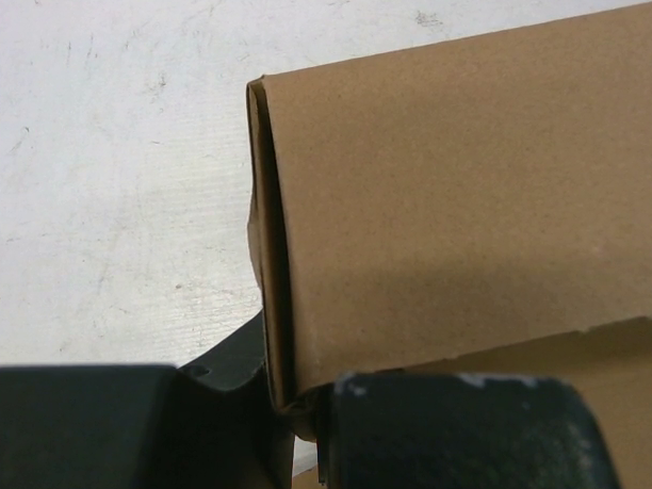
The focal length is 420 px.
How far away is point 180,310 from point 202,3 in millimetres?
227

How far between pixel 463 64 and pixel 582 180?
0.120ft

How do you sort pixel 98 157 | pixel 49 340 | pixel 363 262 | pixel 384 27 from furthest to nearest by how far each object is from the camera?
1. pixel 384 27
2. pixel 98 157
3. pixel 49 340
4. pixel 363 262

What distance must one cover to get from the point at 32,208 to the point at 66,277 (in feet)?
0.18

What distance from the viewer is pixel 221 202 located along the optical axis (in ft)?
0.86

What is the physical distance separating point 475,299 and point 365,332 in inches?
0.75

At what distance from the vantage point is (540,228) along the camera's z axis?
7.4 cm

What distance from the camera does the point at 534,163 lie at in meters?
0.08

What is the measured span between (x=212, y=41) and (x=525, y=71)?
26.5 centimetres

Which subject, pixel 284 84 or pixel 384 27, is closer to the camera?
pixel 284 84

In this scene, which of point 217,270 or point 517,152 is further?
point 217,270

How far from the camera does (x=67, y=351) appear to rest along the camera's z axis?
0.24 metres

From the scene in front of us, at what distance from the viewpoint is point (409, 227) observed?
7.7 cm

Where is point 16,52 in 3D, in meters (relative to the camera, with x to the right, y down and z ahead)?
(-0.224, -0.139, 0.298)

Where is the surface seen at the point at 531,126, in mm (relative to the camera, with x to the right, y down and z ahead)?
(42, -24, 85)

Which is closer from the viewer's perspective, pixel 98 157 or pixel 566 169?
pixel 566 169

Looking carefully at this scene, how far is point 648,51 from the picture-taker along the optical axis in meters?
0.09

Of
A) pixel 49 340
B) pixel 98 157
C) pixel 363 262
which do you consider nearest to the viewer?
pixel 363 262

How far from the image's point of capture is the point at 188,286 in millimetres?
248

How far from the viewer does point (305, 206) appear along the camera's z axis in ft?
0.26

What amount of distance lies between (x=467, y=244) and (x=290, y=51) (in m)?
0.26

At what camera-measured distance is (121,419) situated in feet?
0.10

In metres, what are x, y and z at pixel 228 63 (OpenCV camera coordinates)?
(-0.068, -0.127, 0.292)
